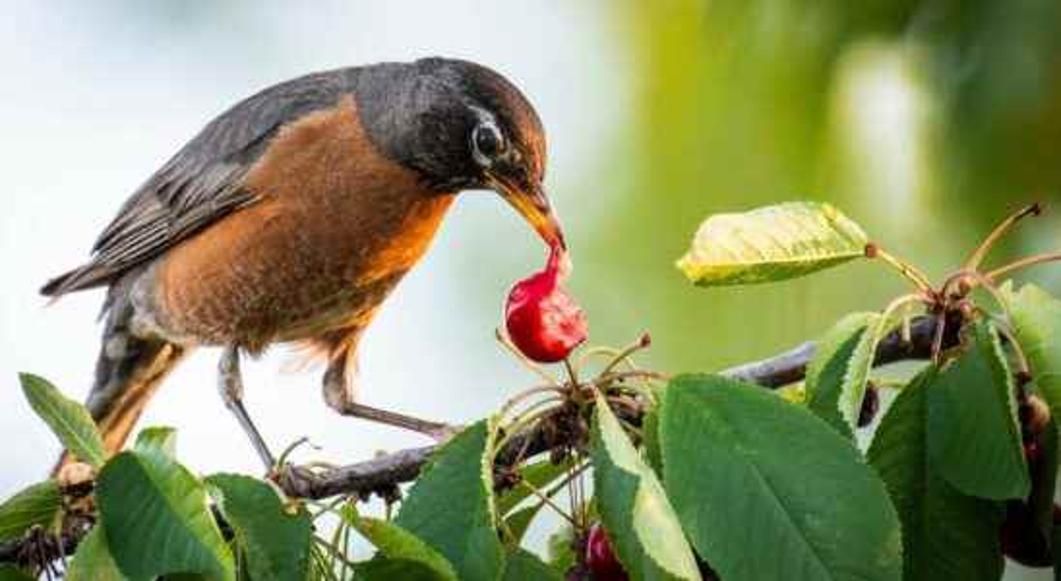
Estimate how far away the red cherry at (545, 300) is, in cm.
422.8
